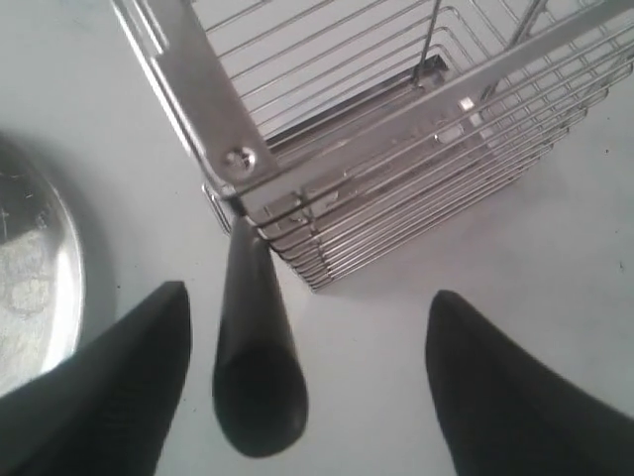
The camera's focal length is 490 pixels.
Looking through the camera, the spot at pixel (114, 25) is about 37.6 centimeters away.
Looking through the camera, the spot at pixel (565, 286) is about 28.5 centimeters away.
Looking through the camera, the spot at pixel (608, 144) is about 31.0 centimeters away.
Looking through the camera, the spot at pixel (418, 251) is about 29.8 centimeters away.
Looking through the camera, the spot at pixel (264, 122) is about 33.6 centimeters away.
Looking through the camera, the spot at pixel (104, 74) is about 36.3 centimeters away.
